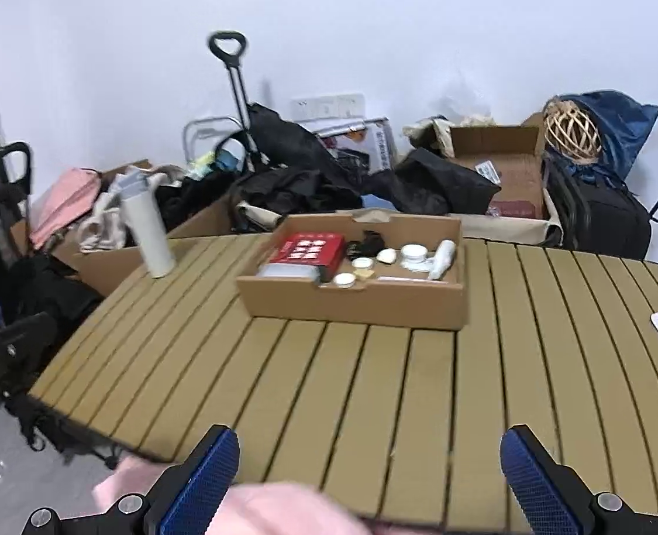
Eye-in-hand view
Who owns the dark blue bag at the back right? Can't tell from the photo.
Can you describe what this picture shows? A slatted tan table holds a white bottle and a cardboard box of small items, with bags, boxes and clothes piled behind it against a white wall, and two gripper fingers in the foreground.
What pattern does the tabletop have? It has parallel tan slats separated by dark gaps.
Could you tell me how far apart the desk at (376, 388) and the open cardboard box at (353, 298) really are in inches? 4.9 in
